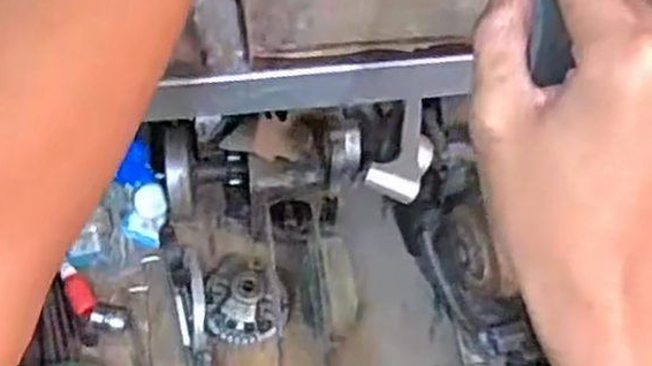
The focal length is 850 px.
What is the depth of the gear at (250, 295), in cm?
99.2
